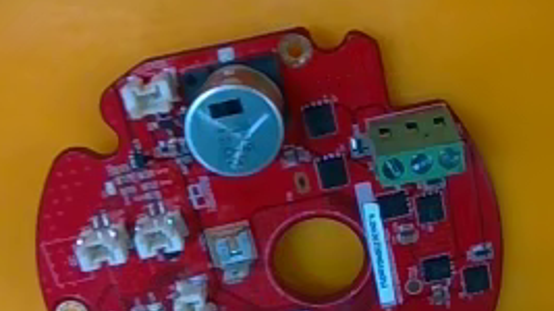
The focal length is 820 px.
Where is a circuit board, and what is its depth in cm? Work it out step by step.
Pixel: (162, 272)
Edge pixels: (46, 306), (493, 196)
Span in the image = sqrt((493 - 46)^2 + (306 - 196)^2) = 460 px
Real span ≈ 9.2 cm
Distance = focal length * real span / span in the image = 820 * 9.2 / 460 = 16.4 cm
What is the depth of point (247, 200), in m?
0.157
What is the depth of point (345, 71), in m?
0.152
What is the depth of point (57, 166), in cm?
15.3
